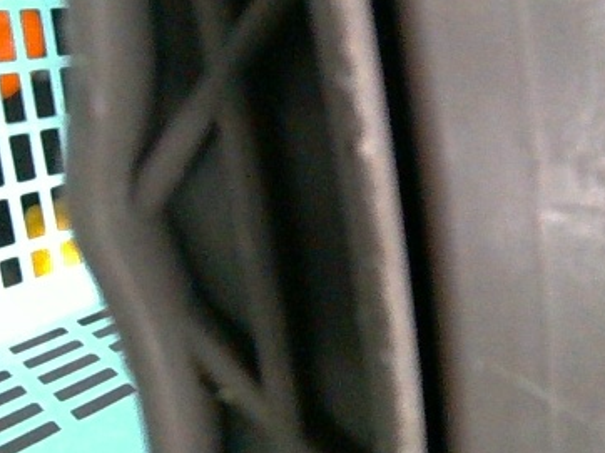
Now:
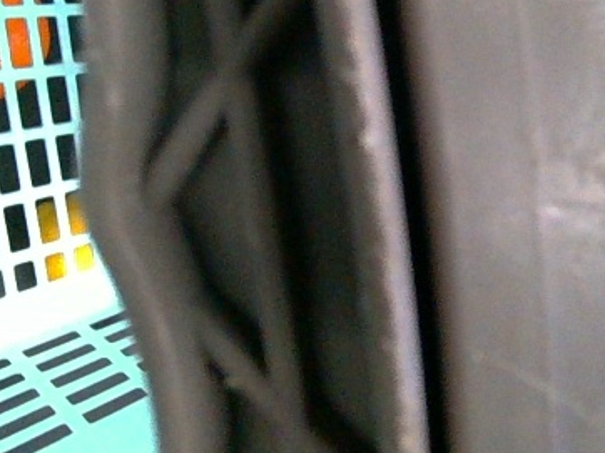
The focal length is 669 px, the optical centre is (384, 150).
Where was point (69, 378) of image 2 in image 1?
[56, 375]
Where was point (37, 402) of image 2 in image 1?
[24, 399]
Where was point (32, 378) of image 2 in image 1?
[19, 375]
